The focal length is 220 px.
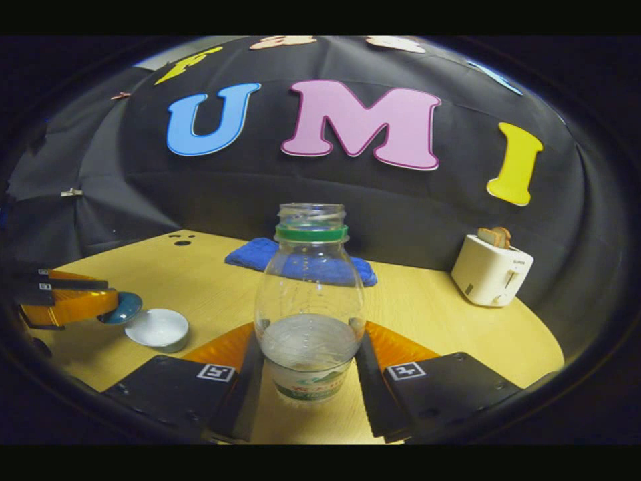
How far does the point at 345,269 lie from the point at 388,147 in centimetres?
53.7

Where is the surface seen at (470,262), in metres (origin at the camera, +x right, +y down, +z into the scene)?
(0.407, 0.053, 0.493)

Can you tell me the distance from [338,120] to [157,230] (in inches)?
29.34

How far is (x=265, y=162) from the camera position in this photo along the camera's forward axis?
0.583 meters

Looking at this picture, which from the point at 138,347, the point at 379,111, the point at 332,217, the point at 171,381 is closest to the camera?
the point at 171,381

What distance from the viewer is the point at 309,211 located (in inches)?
3.84

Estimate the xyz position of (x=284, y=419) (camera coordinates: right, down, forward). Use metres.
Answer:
(-0.028, 0.183, 0.133)

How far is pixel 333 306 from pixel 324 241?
34 millimetres

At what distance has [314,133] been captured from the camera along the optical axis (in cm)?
53.7

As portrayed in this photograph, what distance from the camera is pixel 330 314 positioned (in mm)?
95

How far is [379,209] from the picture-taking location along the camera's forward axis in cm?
58.6

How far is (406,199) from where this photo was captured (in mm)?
562

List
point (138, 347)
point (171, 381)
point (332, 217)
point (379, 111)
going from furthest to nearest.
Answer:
1. point (379, 111)
2. point (138, 347)
3. point (332, 217)
4. point (171, 381)

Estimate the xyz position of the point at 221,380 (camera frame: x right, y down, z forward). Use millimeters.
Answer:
(-37, 59, 60)

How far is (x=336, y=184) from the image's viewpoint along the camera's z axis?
22.76 inches

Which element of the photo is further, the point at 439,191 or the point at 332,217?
the point at 439,191

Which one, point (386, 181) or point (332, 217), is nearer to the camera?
point (332, 217)

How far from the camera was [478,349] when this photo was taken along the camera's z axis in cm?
26.0

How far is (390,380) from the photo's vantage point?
66mm

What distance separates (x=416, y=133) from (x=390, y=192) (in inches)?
8.16

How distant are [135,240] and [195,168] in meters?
0.416

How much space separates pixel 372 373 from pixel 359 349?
2.8 centimetres

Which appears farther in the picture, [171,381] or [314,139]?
[314,139]
